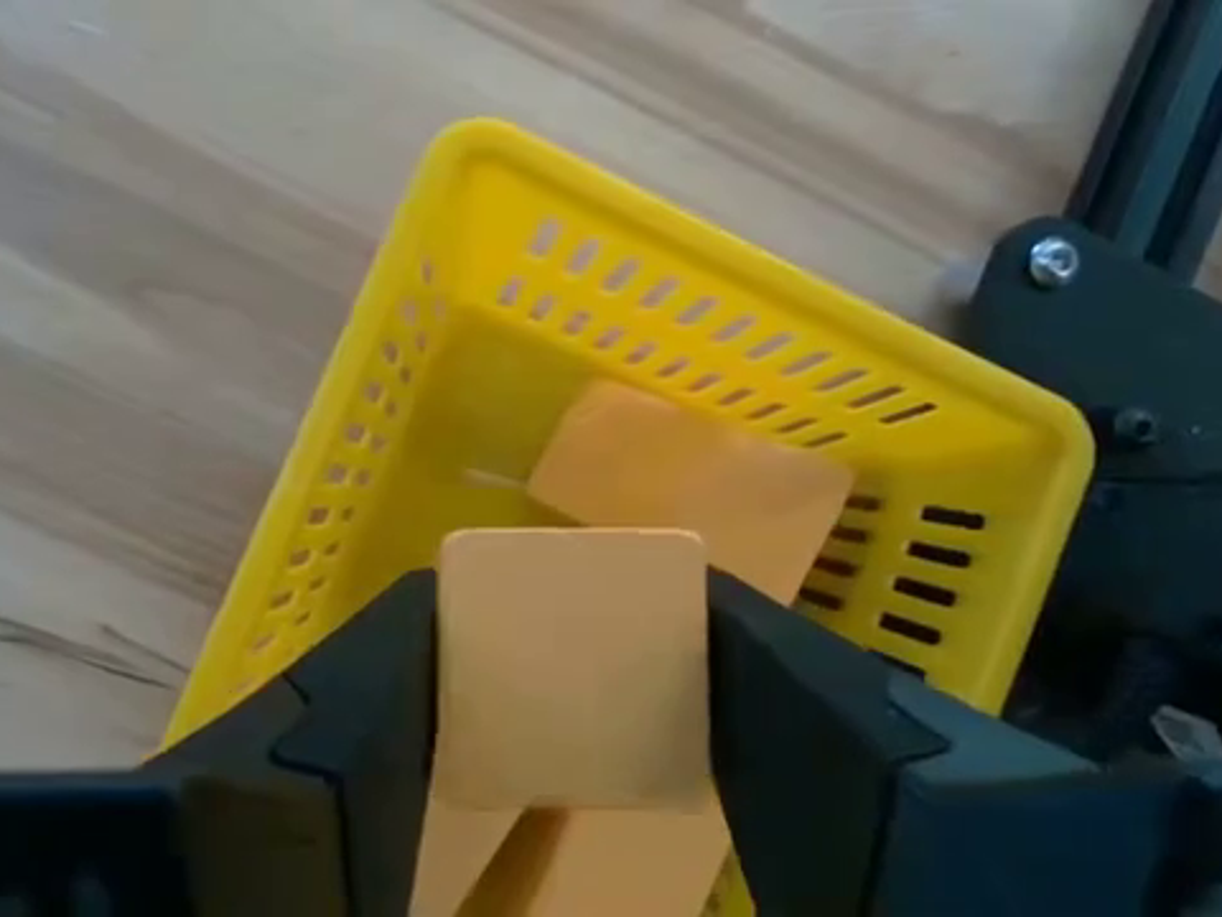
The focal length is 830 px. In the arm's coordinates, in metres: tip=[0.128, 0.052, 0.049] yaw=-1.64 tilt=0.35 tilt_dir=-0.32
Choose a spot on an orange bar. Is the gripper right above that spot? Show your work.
Orange bar: at (571, 668)
Where the gripper would land: (571, 600)
Offset right in the image ≈ -0.004 m
Offset up in the image ≈ -0.003 m
Image right, in the arm's axes = (cos(yaw), sin(yaw)) = (cos(-1.64), sin(-1.64)) = (-0.069, -0.998)
Image up, in the arm's axes = (-sin(yaw), cos(yaw)) = (0.998, -0.069)
Move = offset right × image right + offset up × image up = -0.004 × (-0.069, -0.998) + (-0.003) × (0.998, -0.069) = (-0.003, 0.004) m
Target = tip + move = (0.128, 0.052) + (-0.003, 0.004) = (0.125, 0.056) m
Length of the move = √((-0.003)² + 0.004²) = 0.005 m
Lined up (within 0.02 m)? 0.005 < 0.02, so yes
